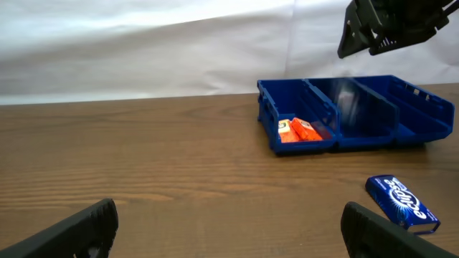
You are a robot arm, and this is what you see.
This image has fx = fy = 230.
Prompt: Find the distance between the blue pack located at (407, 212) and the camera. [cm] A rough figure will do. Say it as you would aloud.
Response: Twenty-six centimetres

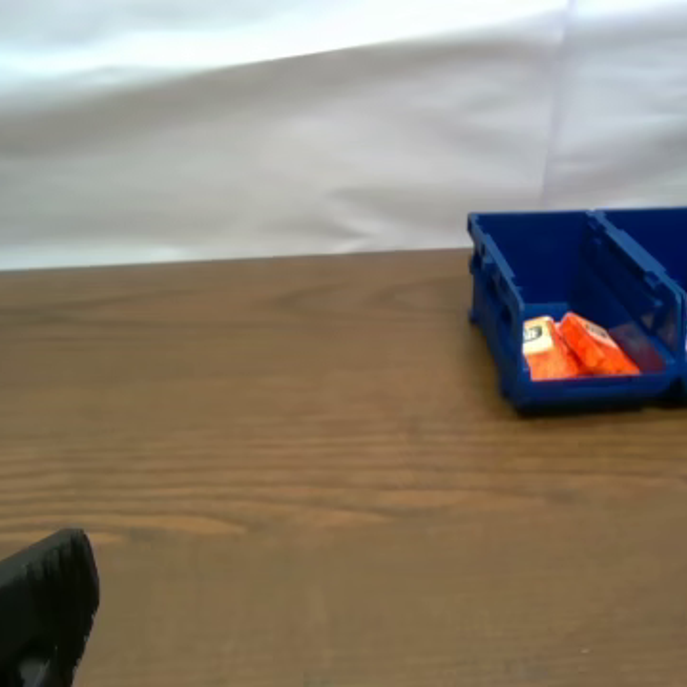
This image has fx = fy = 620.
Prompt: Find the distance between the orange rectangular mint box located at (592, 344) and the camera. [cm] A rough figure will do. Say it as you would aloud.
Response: Thirty-nine centimetres

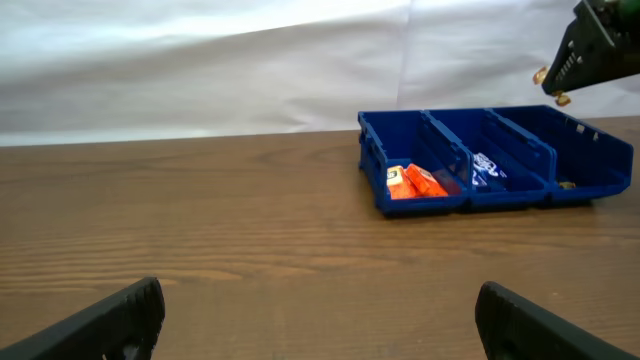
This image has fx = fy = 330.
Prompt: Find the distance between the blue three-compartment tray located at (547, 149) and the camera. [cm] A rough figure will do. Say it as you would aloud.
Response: Thirty-seven centimetres

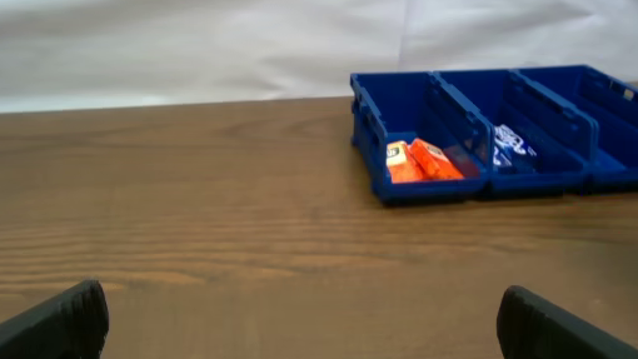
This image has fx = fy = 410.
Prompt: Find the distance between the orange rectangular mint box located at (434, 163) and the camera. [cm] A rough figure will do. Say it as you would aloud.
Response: Thirty-nine centimetres

